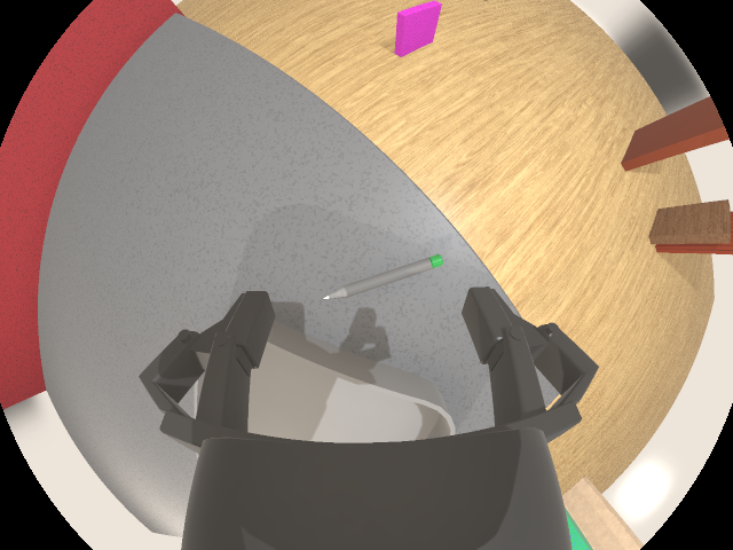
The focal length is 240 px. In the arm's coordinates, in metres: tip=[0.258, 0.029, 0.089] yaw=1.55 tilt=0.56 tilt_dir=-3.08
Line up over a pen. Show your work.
Pen: at (388, 277)
Spot straight below the gripper: (373, 279)
Gap right in the image ≈ 0.012 m
Gap up in the image ≈ 0.001 m
Image right, in the arm's axes = (cos(yaw), sin(yaw)) = (cos(1.55), sin(1.55)) = (0.021, 1.000)
Image up, in the arm's axes = (-sin(yaw), cos(yaw)) = (-1.000, 0.021)
Move = gap right × image right + gap up × image up = 0.012 × (0.021, 1.000) + 0.001 × (-1.000, 0.021) = (-0.001, 0.012) m
Target = tip + move = (0.258, 0.029) + (-0.001, 0.012) = (0.257, 0.041) m
Distance to move = √((-0.001)² + 0.012²) = 0.012 m
Lined up before the move (within 0.02 m)? 0.012 < 0.02, so yes
